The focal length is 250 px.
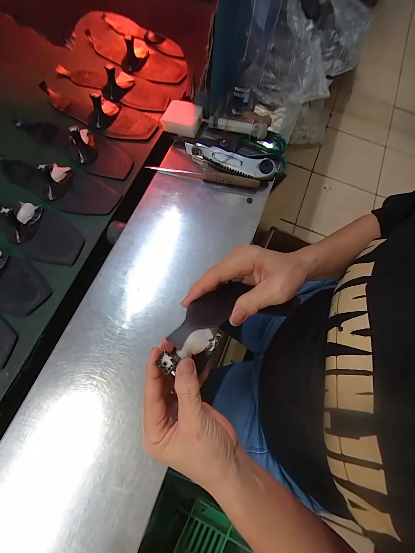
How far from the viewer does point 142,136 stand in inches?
18.50

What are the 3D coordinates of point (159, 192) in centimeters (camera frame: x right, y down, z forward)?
(-8.1, -14.3, 41.6)

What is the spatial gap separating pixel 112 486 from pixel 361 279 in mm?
357

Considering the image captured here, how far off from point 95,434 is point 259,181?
1.455 ft

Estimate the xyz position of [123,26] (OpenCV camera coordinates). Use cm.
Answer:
(-19.7, -58.4, 57.5)

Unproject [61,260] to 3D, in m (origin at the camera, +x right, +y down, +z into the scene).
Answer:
(-0.229, -0.024, 0.386)

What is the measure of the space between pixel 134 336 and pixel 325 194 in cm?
156.7

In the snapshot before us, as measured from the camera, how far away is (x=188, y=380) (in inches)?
8.50

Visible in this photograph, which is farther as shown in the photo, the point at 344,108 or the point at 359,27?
the point at 344,108

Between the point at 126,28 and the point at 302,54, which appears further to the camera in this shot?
the point at 126,28

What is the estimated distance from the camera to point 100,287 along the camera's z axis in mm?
359

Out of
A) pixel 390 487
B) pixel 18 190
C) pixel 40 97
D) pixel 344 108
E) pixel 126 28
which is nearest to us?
pixel 390 487

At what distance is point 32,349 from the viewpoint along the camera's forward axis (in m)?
0.344

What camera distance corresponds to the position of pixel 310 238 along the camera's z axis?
1.408m

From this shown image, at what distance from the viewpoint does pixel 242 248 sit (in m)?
0.265

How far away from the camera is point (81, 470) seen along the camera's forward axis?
28.7cm

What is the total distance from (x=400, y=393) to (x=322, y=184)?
5.350 feet

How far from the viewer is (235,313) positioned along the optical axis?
0.244 metres

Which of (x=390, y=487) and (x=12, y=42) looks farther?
(x=12, y=42)

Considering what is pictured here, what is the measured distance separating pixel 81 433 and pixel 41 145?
49.0cm

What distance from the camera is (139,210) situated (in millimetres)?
408

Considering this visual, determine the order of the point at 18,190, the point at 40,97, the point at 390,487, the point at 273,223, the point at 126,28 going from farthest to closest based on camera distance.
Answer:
the point at 273,223, the point at 126,28, the point at 40,97, the point at 18,190, the point at 390,487

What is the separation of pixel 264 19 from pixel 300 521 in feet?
2.165
